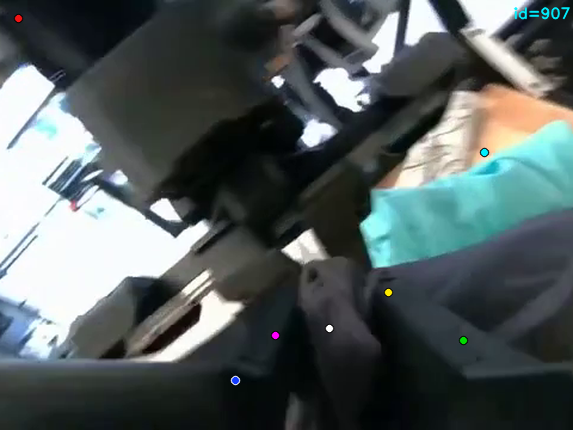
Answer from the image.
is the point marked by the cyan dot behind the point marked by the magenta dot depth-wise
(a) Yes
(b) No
a
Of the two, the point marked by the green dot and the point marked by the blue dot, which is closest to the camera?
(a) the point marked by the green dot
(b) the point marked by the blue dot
b
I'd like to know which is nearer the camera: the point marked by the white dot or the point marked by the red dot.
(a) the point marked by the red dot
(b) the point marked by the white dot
b
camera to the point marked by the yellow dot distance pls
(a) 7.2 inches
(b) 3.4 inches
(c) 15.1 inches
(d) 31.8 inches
b
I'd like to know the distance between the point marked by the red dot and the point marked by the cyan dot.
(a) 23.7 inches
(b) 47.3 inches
a
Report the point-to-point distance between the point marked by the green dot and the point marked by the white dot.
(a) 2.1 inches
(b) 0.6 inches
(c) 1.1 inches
c
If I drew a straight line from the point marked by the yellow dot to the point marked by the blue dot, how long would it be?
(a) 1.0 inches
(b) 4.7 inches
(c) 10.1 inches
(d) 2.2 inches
d
